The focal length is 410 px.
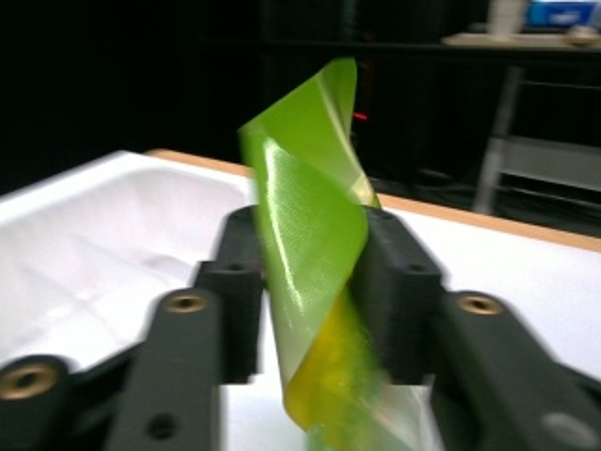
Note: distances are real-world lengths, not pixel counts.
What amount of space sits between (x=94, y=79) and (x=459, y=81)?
1465 mm

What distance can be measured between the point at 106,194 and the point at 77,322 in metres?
0.110

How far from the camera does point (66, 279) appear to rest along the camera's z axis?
326 mm

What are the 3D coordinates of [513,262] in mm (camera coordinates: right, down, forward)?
(194, 34, 386)

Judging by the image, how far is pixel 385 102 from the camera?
1.809 m

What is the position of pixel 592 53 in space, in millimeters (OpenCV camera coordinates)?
(602, -356, 880)

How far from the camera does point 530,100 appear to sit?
5.047 feet

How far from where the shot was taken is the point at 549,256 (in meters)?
0.393

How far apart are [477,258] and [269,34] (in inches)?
51.68

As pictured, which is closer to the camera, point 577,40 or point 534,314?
point 534,314

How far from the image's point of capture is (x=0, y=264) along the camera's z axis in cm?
28.4

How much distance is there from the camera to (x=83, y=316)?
1.069ft

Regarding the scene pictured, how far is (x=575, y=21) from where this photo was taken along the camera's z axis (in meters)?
1.128

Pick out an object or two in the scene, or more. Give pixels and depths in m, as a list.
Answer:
- twisted bag (308,217): 0.095 m

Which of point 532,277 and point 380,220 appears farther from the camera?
point 532,277

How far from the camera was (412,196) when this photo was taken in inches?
68.40

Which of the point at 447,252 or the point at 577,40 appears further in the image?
the point at 577,40

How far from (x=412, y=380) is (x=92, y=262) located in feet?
1.075
